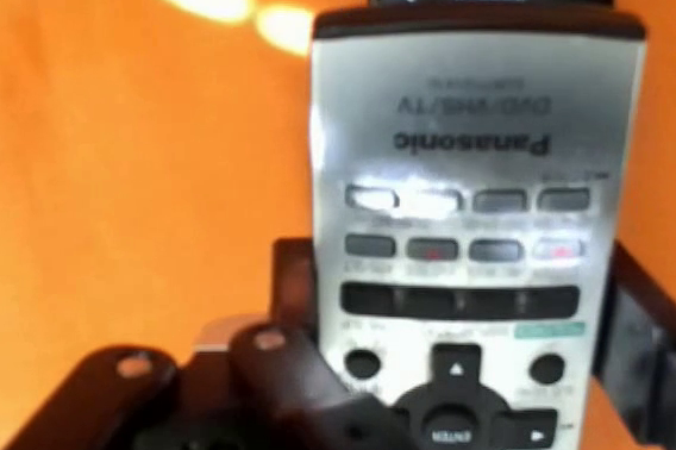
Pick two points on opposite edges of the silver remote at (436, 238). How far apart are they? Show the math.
Physical size ≈ 4.8 cm
Edges: (314, 234), (612, 245)
Size in the image = √((612 − 314)² + (245 − 234)²) = 298 px
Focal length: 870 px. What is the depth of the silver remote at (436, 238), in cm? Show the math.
Depth = focal length × physical size / size in the image = 870 × 4.8 / 298 = 14.0 cm
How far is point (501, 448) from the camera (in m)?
0.16
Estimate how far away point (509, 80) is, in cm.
13.0
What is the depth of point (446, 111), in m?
0.13
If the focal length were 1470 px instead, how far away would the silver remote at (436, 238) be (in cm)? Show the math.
Depth = focal length × physical size / size in the image = 1470 × 4.8 / 298 = 23.7 cm
